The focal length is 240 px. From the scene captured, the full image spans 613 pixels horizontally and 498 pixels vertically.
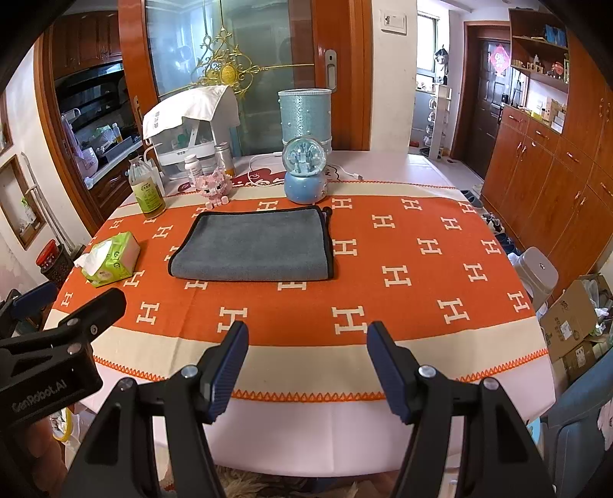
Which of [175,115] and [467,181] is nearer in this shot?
[175,115]

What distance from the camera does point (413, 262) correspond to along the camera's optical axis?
395mm

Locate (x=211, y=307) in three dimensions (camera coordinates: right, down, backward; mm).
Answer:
(-155, 70, -354)

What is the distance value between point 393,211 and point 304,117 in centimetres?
31.0

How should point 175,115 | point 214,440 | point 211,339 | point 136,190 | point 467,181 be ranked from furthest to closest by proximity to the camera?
1. point 467,181
2. point 175,115
3. point 136,190
4. point 211,339
5. point 214,440

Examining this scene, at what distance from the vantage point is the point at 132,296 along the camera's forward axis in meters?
0.370

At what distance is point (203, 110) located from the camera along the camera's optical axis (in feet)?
1.724

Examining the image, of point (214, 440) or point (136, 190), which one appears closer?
point (214, 440)

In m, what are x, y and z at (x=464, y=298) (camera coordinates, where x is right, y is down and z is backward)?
(0.269, 0.059, -0.334)

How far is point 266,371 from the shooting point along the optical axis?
0.927 ft

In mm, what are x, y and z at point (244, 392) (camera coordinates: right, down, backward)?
(-81, 165, -262)

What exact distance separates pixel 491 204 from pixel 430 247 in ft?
6.565

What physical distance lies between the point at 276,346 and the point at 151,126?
2.514 feet

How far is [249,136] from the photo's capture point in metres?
0.785

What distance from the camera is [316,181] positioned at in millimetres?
491

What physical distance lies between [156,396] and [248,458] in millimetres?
225

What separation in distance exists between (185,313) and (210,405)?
32.4cm

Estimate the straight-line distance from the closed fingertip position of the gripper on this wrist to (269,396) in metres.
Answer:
0.190

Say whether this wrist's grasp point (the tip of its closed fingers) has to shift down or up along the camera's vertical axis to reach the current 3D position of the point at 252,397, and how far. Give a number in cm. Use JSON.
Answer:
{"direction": "down", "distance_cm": 13.3}

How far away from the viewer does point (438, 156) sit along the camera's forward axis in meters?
2.631

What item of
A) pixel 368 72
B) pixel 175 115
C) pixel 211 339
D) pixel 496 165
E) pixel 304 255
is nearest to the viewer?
pixel 211 339

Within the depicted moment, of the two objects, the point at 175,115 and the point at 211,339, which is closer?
the point at 211,339

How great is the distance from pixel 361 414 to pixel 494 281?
1.152ft

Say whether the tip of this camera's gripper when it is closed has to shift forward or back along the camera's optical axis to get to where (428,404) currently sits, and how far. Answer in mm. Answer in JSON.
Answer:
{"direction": "back", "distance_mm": 66}

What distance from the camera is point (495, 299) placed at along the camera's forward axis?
1.060 ft

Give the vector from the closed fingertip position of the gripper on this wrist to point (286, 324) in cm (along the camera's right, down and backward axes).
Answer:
(-3.1, 5.1, -20.0)

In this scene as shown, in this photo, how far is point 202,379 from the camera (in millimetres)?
77
